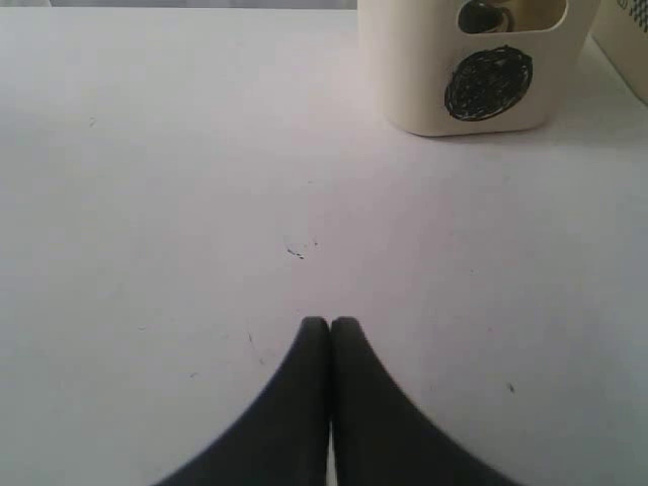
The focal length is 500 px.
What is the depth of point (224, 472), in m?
0.061
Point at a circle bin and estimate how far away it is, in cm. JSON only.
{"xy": [476, 72], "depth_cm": 38.2}
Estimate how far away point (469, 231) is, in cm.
35.0
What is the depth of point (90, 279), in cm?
31.7
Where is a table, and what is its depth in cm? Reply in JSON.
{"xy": [152, 204], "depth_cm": 37.3}
